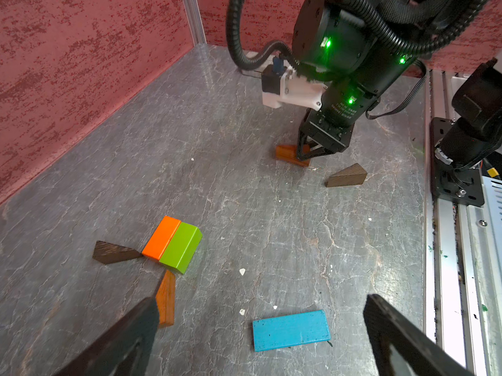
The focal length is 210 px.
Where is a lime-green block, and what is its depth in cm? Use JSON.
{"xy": [176, 257], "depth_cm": 29.3}
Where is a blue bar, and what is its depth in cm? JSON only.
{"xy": [281, 332], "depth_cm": 25.1}
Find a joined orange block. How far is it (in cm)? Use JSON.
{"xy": [157, 243], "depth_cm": 30.6}
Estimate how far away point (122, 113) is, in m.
0.537
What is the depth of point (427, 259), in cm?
30.3
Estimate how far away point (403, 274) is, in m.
0.293
